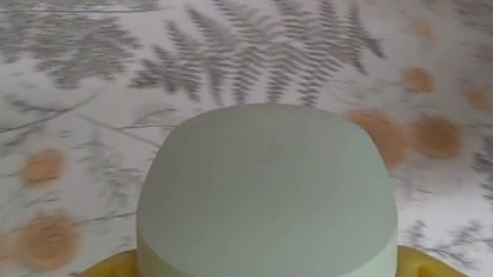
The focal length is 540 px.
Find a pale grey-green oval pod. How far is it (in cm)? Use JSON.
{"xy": [267, 212], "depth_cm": 7.3}
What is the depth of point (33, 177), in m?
0.270
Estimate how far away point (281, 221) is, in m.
0.072
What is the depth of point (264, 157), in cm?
8.3
